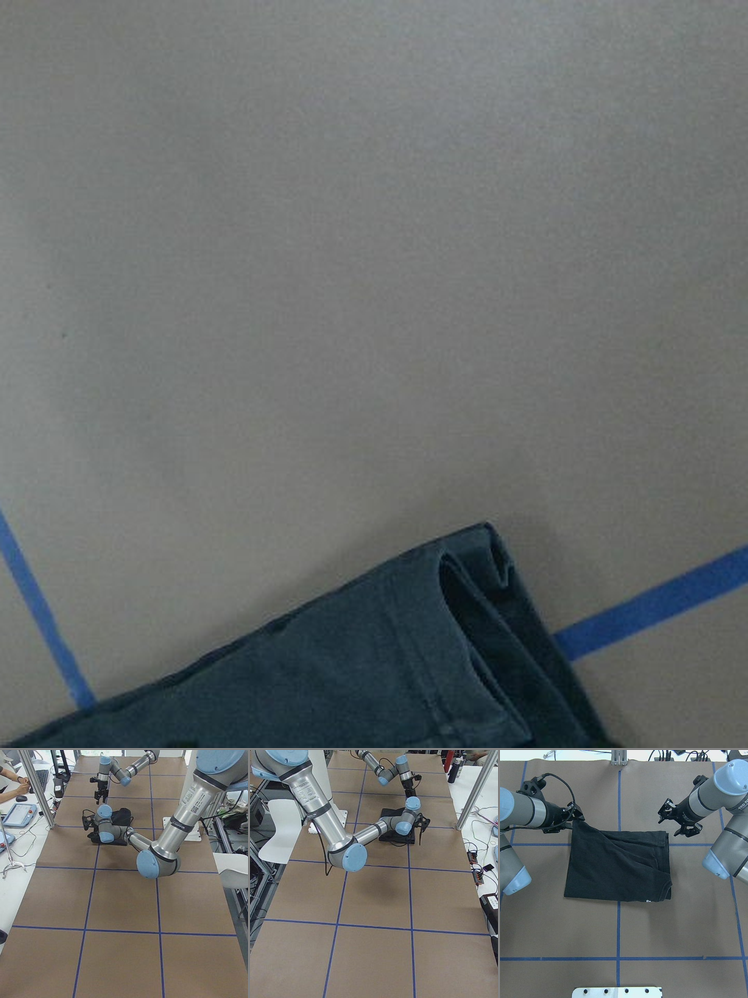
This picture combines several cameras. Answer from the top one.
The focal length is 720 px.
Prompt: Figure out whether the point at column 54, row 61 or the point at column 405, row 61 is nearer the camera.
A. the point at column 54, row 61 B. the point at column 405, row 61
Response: B

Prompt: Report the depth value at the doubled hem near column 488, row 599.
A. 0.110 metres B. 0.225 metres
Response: B

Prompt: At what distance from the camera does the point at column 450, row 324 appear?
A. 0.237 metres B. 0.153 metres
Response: A

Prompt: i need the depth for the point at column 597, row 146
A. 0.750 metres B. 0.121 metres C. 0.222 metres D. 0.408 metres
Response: C

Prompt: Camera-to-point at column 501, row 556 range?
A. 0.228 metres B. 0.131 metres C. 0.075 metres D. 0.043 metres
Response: A

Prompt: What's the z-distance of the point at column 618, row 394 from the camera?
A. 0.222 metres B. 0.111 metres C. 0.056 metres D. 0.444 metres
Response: A

